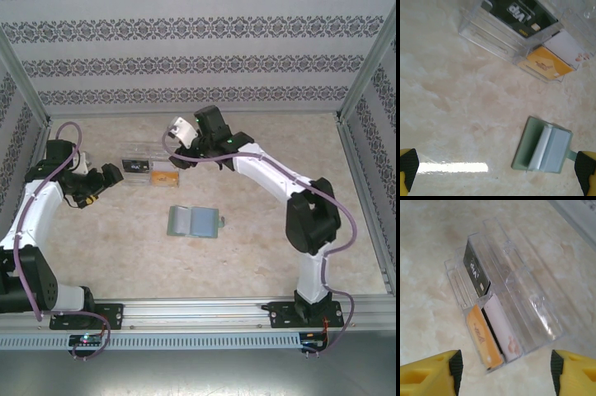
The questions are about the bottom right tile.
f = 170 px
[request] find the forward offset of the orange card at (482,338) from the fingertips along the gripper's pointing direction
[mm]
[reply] The orange card at (482,338): 122 millimeters.
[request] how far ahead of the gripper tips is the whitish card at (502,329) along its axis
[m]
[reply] About 0.110 meters along the axis.
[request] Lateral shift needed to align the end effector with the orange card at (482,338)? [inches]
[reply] About 1.3 inches to the left.
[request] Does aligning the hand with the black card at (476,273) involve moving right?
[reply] no
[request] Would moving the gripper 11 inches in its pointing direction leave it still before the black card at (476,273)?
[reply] no
